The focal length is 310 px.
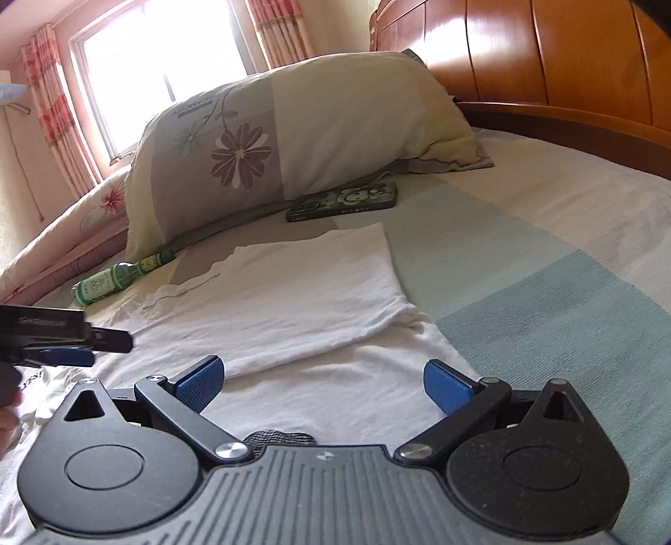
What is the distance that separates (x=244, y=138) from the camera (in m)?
0.445

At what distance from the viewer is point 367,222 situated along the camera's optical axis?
368mm

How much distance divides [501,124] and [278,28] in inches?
77.93

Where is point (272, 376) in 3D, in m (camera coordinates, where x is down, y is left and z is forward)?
(0.058, 0.034, 0.198)

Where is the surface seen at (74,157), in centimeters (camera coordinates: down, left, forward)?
(-105.1, 200.4, 173.3)

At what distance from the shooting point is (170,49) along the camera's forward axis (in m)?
1.740

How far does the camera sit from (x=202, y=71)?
6.306 feet

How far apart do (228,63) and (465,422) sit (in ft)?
8.953

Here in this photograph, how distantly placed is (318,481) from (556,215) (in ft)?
1.070

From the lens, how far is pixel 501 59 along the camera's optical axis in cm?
49.2

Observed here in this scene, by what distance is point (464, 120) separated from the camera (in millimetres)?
435

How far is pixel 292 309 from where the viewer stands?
0.253 m

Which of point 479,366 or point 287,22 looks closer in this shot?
point 479,366

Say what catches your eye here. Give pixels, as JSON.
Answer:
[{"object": "wooden headboard", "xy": [545, 55]}]

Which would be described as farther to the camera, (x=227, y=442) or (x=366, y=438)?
(x=366, y=438)

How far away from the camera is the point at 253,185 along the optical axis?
464 mm

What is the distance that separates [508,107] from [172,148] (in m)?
0.716
